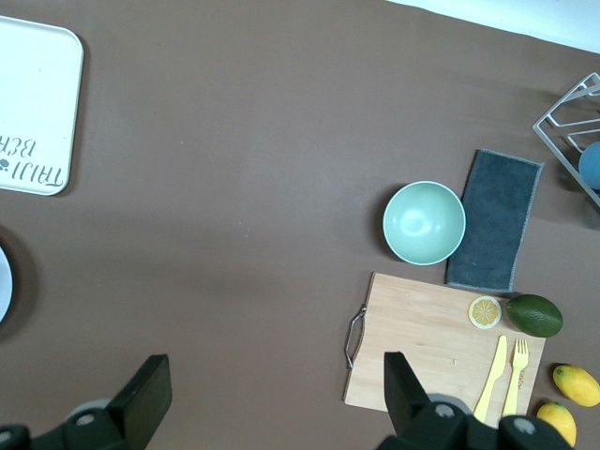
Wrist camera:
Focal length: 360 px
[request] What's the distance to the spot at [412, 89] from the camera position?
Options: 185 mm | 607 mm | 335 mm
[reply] 607 mm
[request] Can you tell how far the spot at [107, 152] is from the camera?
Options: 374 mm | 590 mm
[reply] 590 mm
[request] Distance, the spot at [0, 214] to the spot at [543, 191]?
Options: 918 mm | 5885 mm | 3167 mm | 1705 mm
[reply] 918 mm
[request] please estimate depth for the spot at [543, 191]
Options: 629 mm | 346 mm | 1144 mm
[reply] 629 mm
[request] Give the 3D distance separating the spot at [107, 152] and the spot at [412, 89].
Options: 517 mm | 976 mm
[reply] 517 mm
